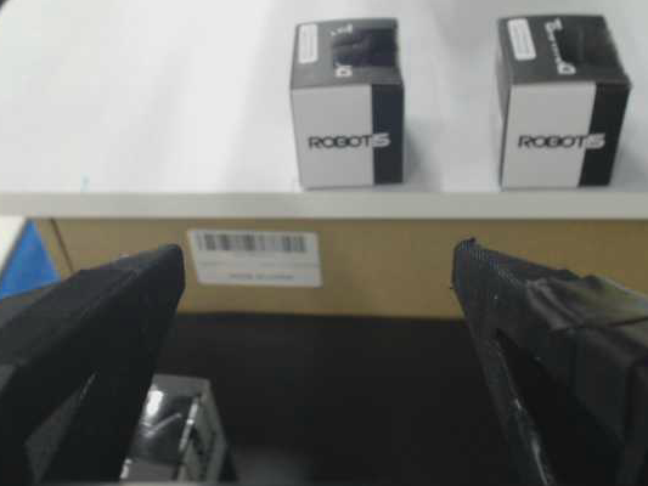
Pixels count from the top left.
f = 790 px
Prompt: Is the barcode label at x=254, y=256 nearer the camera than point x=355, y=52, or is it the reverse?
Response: point x=355, y=52

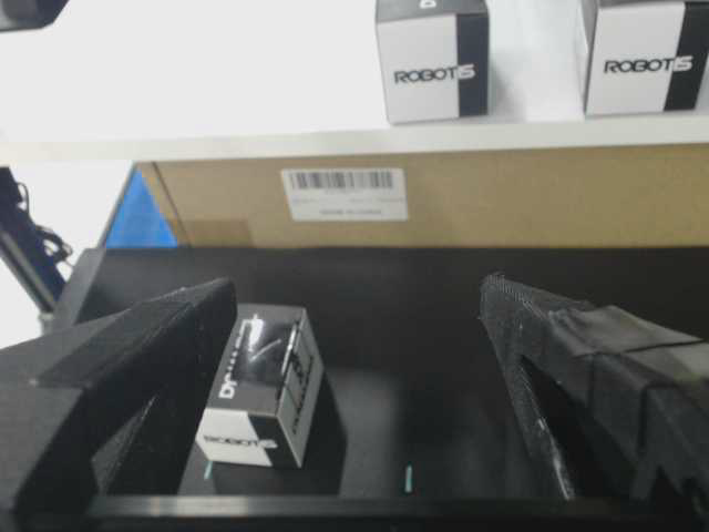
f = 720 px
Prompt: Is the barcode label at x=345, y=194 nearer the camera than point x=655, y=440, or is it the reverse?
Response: point x=655, y=440

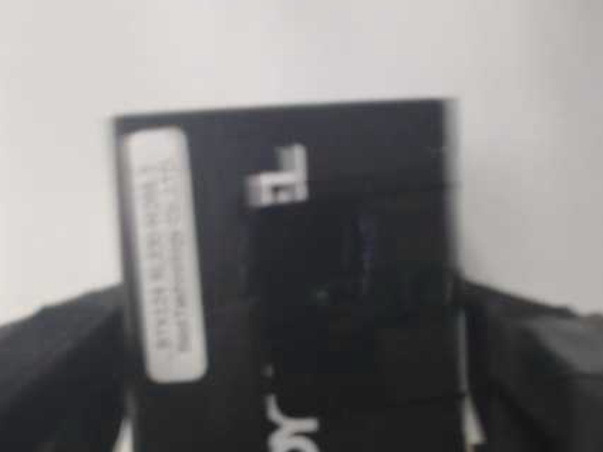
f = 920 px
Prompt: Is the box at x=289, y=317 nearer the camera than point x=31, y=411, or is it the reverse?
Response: point x=31, y=411

